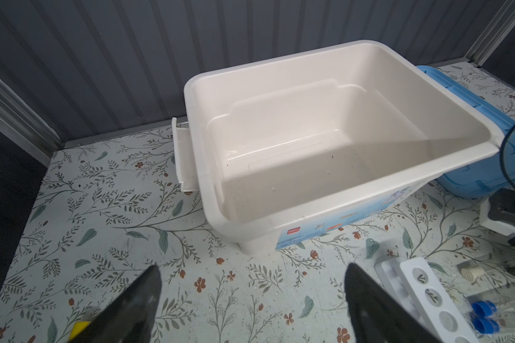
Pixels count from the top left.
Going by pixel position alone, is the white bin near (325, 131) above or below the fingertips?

above

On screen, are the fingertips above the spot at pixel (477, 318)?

yes

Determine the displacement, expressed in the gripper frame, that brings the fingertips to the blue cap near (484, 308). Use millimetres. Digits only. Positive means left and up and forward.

-297, -192, 90

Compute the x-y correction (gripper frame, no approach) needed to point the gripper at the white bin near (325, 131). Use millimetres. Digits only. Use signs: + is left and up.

-164, -70

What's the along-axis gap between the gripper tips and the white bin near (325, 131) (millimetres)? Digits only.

366

